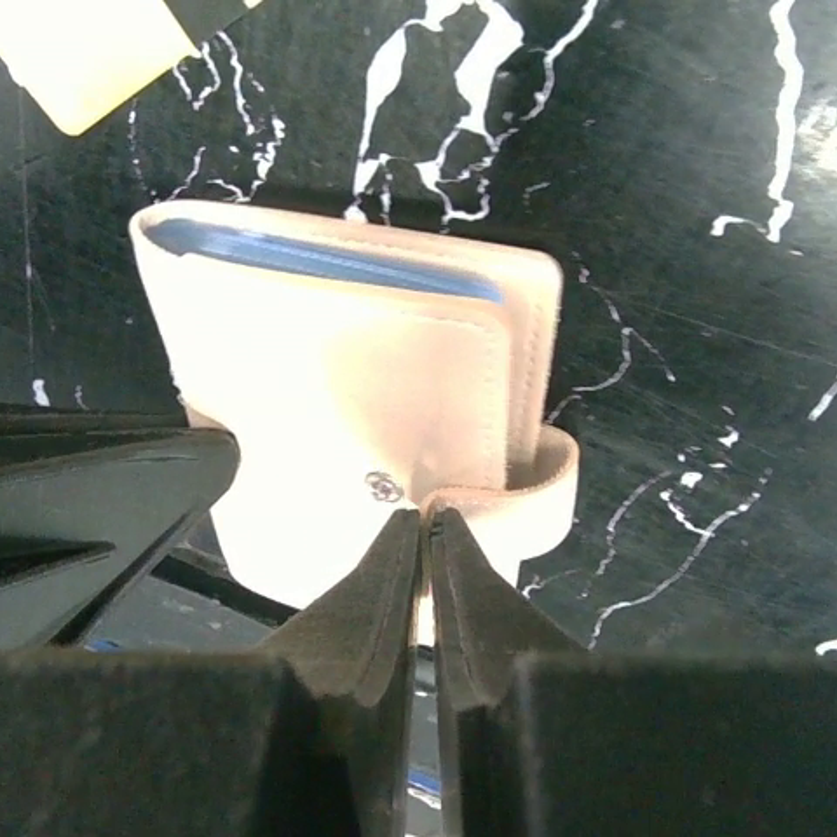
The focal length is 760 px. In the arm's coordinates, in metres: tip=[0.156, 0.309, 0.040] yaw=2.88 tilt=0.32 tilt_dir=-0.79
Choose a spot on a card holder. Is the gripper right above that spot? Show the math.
Card holder: at (358, 335)
Going straight down, the gripper lands at: (437, 487)
Offset right in the image: about -0.015 m
Offset up in the image: about 0.034 m
Image right, in the arm's axes = (cos(yaw), sin(yaw)) = (cos(2.88), sin(2.88)) = (-0.966, 0.259)
Image up, in the arm's axes = (-sin(yaw), cos(yaw)) = (-0.259, -0.966)
Move = offset right * image right + offset up * image up = -0.015 * (-0.966, 0.259) + 0.034 * (-0.259, -0.966) = (0.006, -0.037) m
Target = tip + move = (0.156, 0.309) + (0.006, -0.037) = (0.162, 0.272) m
Length of the move = sqrt(0.006^2 + (-0.037)^2) = 0.037 m
Lined up (within 0.02 m)? 0.037 >= 0.02, so no
